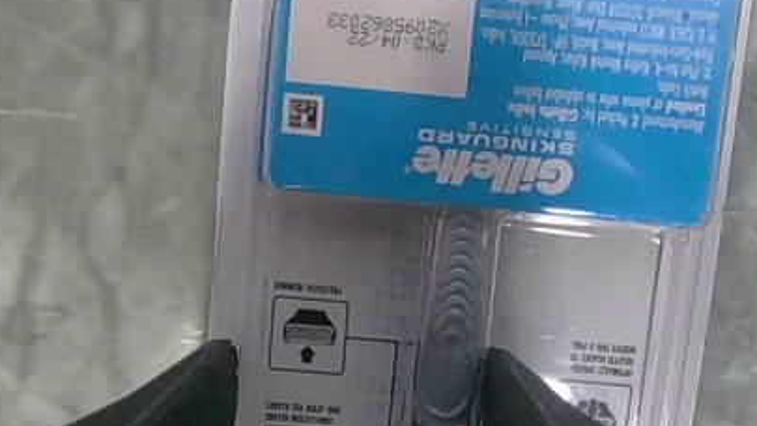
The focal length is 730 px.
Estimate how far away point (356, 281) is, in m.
0.15
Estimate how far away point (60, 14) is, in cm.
14.6
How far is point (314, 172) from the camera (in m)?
0.13
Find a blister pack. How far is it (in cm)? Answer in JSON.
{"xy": [488, 36], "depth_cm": 13.1}
